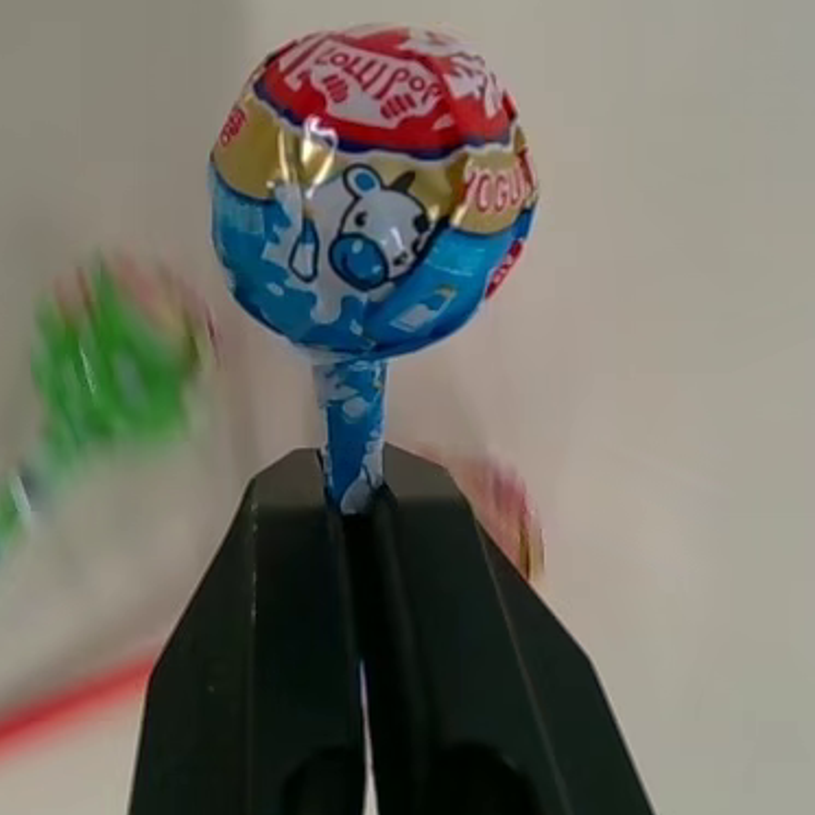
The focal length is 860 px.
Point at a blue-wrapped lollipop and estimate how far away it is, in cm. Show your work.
Position in the image: (374, 219)
Endpoints: (210, 157), (468, 317)
Size in pixels = √((468 - 210)² + (317 - 157)²) = 304 px
Real size ≈ 2.7 cm
Distance = focal length × real size / size in pixels = 860 × 2.7 / 304 = 7.6 cm
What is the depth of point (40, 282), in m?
0.136
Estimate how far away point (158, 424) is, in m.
0.134
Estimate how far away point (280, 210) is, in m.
0.073
